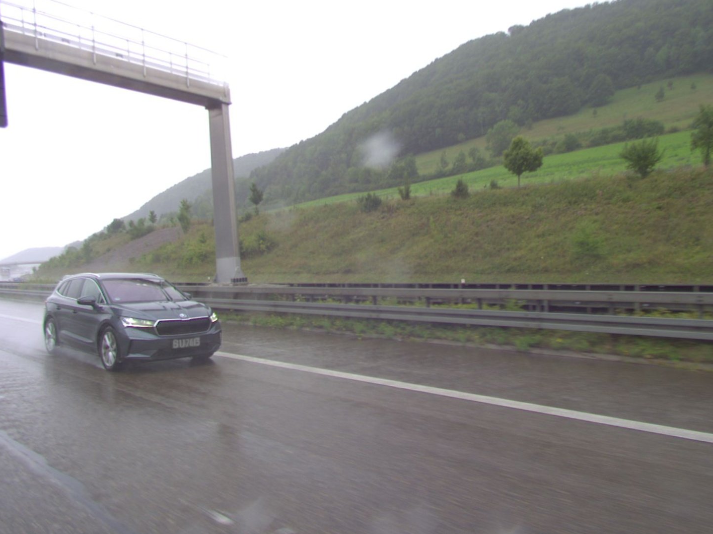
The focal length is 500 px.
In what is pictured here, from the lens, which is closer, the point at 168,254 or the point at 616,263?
the point at 616,263

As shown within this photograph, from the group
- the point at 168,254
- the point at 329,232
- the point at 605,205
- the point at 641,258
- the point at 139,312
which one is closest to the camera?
the point at 139,312

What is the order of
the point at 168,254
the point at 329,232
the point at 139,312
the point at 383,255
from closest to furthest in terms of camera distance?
1. the point at 139,312
2. the point at 383,255
3. the point at 329,232
4. the point at 168,254

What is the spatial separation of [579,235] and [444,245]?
40.6 feet

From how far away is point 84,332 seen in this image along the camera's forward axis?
9.54 metres

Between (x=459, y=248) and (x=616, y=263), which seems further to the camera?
(x=459, y=248)

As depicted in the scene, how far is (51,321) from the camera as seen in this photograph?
9762mm

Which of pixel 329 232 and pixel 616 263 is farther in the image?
pixel 329 232

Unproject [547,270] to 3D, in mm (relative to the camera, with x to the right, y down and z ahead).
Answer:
(12374, 240, 32304)

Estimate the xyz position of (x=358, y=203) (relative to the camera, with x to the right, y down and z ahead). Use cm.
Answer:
(20, -786, 6310)

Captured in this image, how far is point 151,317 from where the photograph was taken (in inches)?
392

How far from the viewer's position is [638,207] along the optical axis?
35619mm

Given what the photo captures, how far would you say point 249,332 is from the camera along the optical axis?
15848 mm

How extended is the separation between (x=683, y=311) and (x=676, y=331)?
1756 millimetres

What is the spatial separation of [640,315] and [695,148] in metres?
36.8

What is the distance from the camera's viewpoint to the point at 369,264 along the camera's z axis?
44022 millimetres

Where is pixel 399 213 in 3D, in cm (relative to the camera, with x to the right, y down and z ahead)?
(478, -579, 5495)

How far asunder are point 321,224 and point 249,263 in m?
10.2

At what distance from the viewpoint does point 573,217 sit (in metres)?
38.1

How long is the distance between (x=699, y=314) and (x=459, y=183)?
44253mm

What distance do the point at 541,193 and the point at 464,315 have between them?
3707 cm

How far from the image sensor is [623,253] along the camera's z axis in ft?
102

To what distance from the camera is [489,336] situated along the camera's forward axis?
1038 cm
